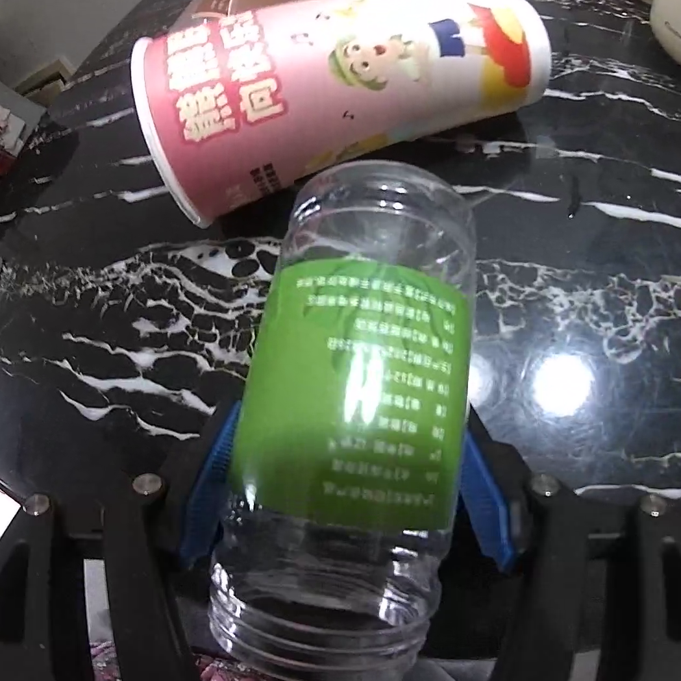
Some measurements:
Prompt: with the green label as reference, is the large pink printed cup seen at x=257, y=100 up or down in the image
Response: up

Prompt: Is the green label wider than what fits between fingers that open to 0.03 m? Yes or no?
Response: yes

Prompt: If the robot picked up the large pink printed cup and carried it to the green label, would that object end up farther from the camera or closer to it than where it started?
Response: closer

